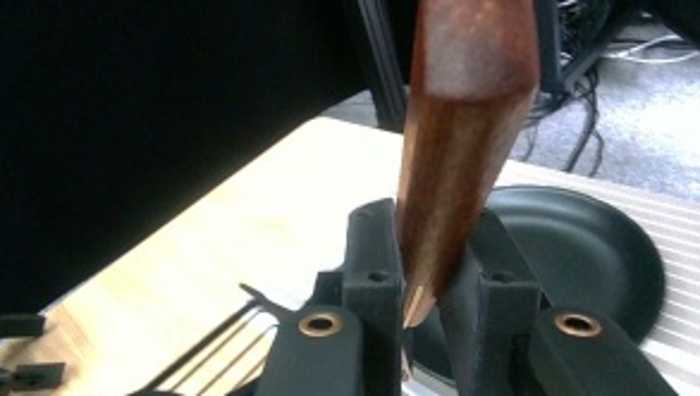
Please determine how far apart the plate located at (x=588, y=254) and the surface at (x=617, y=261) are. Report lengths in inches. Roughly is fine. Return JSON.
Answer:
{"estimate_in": 1}
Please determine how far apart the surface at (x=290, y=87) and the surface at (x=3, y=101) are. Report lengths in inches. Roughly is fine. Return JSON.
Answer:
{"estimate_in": 27}
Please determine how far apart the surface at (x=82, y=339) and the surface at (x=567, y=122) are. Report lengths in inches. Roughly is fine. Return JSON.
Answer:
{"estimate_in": 58}
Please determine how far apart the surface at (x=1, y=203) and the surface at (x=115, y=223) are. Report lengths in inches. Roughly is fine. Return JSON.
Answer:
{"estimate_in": 9}
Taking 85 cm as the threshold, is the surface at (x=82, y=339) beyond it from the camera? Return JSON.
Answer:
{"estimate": false}
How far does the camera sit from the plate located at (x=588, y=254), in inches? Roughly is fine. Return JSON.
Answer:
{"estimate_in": 16}
